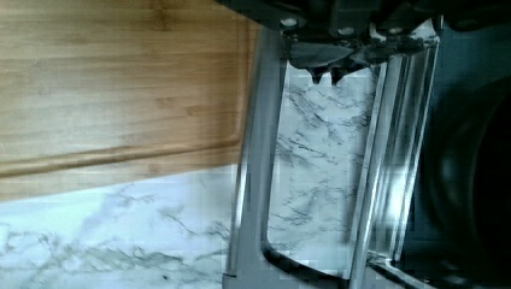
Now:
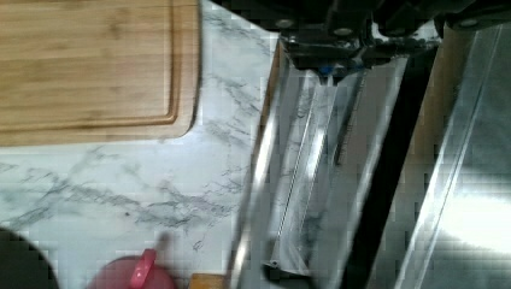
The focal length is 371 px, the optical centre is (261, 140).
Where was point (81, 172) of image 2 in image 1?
[95, 229]
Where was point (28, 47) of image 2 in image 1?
[18, 37]
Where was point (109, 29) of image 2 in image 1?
[153, 15]
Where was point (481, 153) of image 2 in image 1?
out of view
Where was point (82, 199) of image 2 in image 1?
[98, 268]
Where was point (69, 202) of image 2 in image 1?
[77, 277]
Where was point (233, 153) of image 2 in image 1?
[296, 175]
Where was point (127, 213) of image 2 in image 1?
[164, 277]
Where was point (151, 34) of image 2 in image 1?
[211, 23]
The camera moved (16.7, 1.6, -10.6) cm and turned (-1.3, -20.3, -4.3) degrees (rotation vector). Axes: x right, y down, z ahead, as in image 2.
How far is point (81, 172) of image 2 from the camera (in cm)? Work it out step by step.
Match in image 1: (95, 229)
Lens distortion: small
Without the rotation = (95, 229) rotated by (1.3, 20.3, 4.3) degrees = (231, 206)
Shift in x = 231 - 81 = 150 px
Pixels from centre = 231 - 261 = -30 px
Depth = (focal length * move right - pixels from centre * move ahead) / shift = (371 * 16.7 - (-30) * (-10.6)) / 150 = (6195.7 - 318) / 150 = 5877.7 / 150 = 39.2 cm
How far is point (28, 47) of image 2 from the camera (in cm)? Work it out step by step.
Match in image 1: (18, 37)
Lens distortion: small
Without the rotation = (18, 37) rotated by (1.3, 20.3, 4.3) degrees = (182, 32)
Shift in x = 182 - 28 = 154 px
Pixels from centre = 182 - 261 = -79 px
Depth = (focal length * move right - pixels from centre * move ahead) / shift = (371 * 16.7 - (-79) * (-10.6)) / 154 = (6195.7 - 837.4) / 154 = 5358.3 / 154 = 34.8 cm
